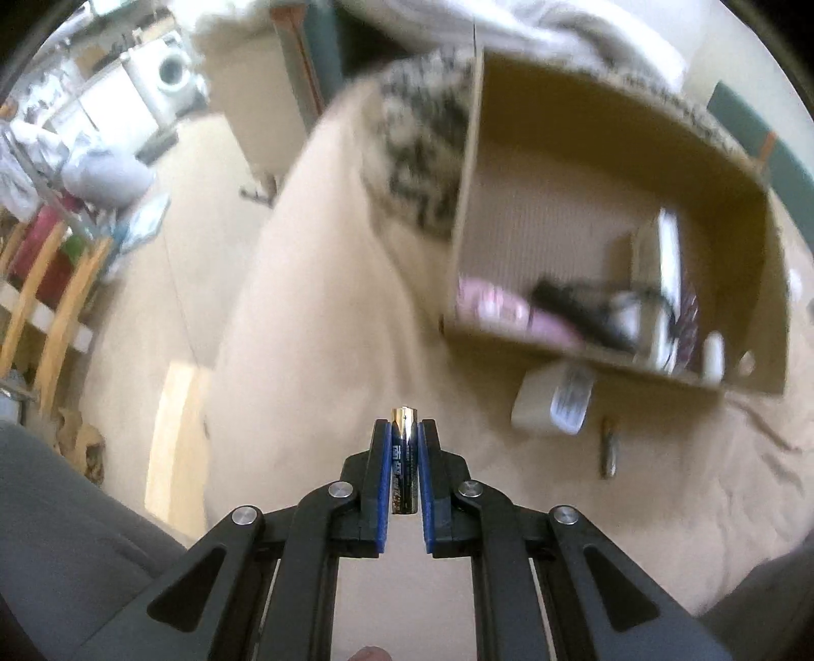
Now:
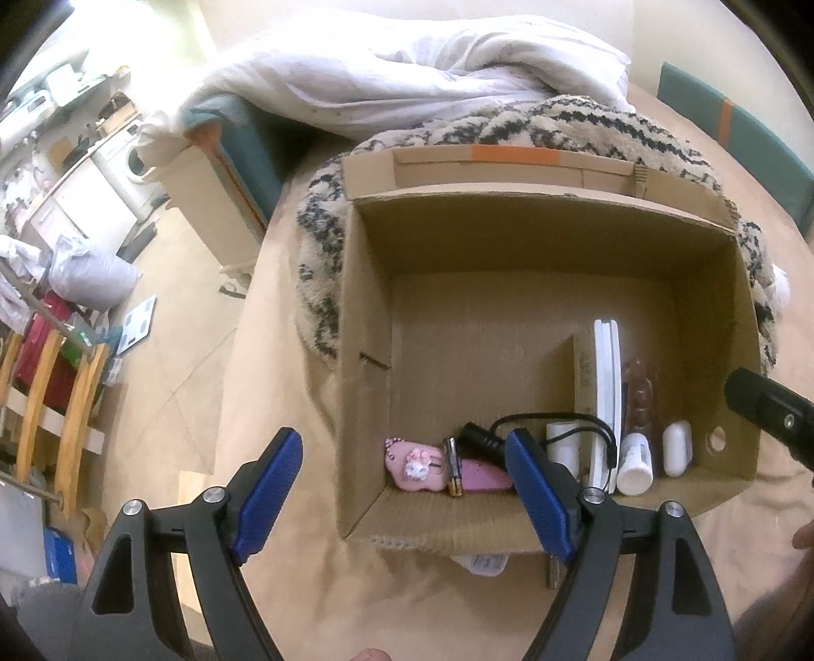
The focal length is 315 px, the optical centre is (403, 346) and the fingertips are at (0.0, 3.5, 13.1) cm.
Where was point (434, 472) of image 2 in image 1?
[508, 316]
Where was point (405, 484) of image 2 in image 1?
[478, 317]
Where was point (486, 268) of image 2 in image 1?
[566, 158]
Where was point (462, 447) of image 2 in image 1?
[536, 299]
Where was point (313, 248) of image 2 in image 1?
[402, 107]
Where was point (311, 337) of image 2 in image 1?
[386, 183]
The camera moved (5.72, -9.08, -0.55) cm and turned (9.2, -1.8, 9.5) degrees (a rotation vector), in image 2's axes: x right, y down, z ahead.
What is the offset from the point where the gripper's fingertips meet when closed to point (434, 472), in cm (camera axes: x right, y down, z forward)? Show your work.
Same point in image 1: (508, 316)
Lens distortion: too large to triangulate
Depth ~ 21.8 cm
Right of the camera ~ 2.3 cm
Down from the camera ~ 9.3 cm
Offset = (right, down, depth) - fingertips = (2.3, 9.3, 21.8) - (0.0, 3.5, 13.1) = (2.3, 5.8, 8.7) cm
Is that point where the fingertips would close? no
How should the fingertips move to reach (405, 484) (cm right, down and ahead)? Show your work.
Same point in image 1: (478, 317)
Lens distortion: too large to triangulate
Depth ~ 21.5 cm
Right of the camera ~ 0.1 cm
Down from the camera ~ 10.1 cm
Offset = (right, down, depth) - fingertips = (0.1, 10.1, 21.5) - (0.0, 3.5, 13.1) = (0.1, 6.6, 8.4) cm
Is that point where the fingertips would close? no
